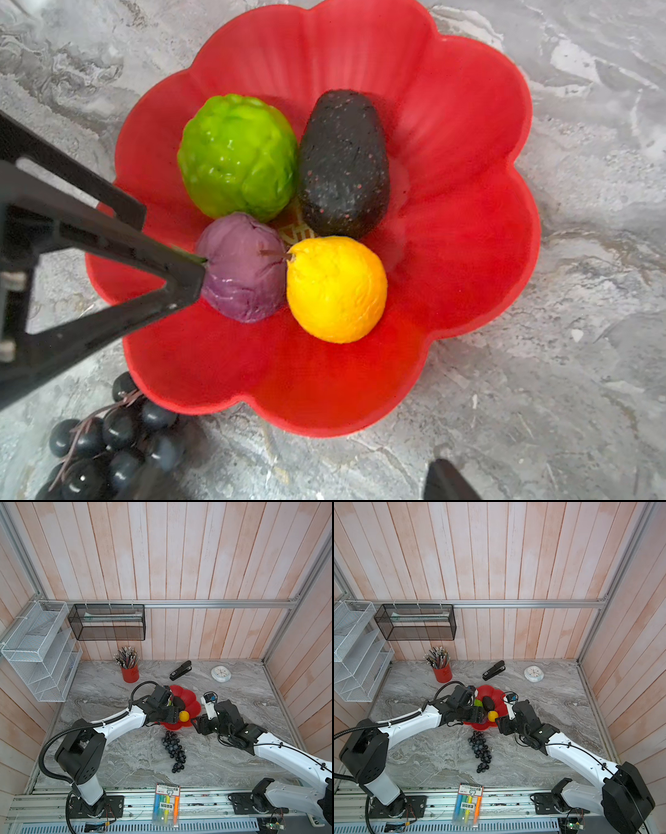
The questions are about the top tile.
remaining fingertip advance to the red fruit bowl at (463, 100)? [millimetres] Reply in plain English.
Counting only the direction the gripper points, the red fruit bowl at (463, 100) is ahead of the jaw tips by 177 mm.
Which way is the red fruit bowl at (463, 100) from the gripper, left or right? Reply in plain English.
The red fruit bowl at (463, 100) is positioned to the gripper's right.
